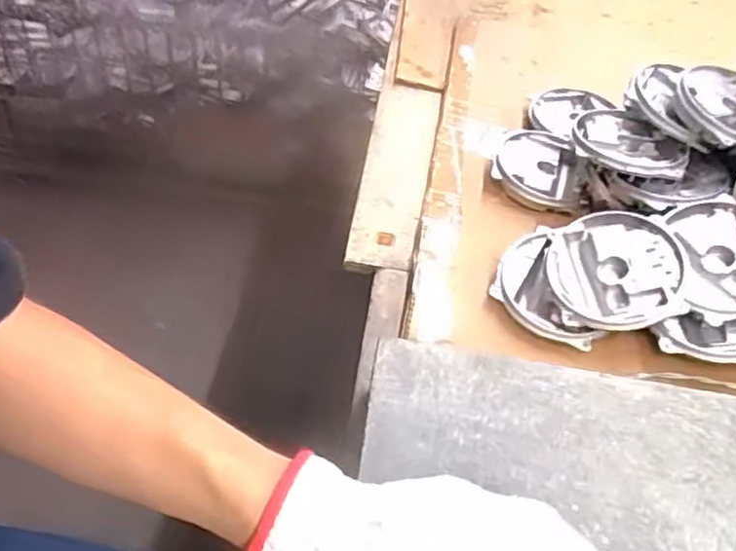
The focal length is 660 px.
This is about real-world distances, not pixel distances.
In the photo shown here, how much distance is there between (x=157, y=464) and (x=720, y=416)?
369 millimetres

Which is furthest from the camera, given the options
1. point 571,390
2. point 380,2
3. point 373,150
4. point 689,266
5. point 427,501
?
point 380,2

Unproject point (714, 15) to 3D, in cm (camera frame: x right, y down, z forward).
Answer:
(54.7, -41.2, 106.8)

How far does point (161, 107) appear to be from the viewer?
59.61 inches

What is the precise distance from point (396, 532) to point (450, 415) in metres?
0.158

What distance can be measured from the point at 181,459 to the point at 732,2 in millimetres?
1192

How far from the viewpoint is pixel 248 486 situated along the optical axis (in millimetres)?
303

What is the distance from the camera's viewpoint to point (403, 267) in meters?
0.617

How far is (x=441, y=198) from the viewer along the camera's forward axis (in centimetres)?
68.4

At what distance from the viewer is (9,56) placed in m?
1.403

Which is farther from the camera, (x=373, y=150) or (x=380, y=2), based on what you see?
(x=380, y=2)

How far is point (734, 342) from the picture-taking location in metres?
0.551

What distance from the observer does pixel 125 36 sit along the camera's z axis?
4.820ft

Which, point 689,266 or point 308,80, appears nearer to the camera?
point 689,266

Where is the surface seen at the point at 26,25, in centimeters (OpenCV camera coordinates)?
(-79.0, -57.9, 149.5)

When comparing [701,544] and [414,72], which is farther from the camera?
[414,72]

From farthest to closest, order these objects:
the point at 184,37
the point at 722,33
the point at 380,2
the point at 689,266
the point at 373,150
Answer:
the point at 380,2
the point at 184,37
the point at 722,33
the point at 373,150
the point at 689,266

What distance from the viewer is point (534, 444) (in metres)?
0.425

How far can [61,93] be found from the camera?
1515 mm

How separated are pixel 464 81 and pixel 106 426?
650 millimetres

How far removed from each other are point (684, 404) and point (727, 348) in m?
0.111

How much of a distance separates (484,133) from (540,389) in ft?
1.251

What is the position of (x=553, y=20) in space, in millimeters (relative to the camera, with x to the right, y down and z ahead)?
(278, -383, 1005)
